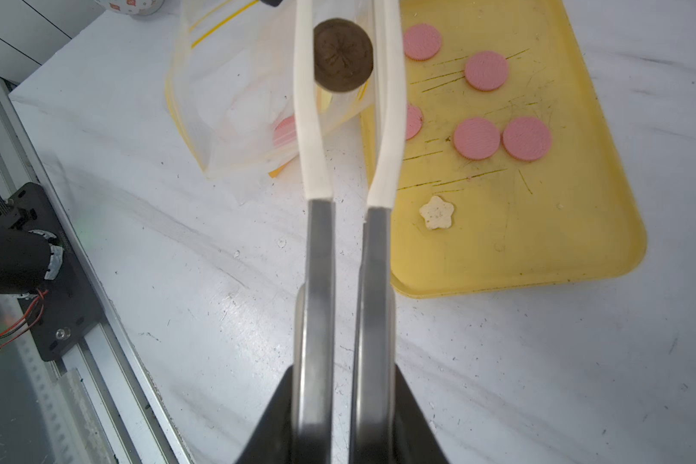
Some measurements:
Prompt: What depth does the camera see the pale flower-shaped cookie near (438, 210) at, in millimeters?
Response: About 271 mm

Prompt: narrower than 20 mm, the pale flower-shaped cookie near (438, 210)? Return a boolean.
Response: False

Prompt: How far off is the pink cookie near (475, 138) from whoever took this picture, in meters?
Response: About 0.282 m

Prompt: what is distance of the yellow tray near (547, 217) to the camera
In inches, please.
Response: About 10.2 in

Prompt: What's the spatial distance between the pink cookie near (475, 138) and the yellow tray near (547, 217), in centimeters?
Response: About 9.3 cm

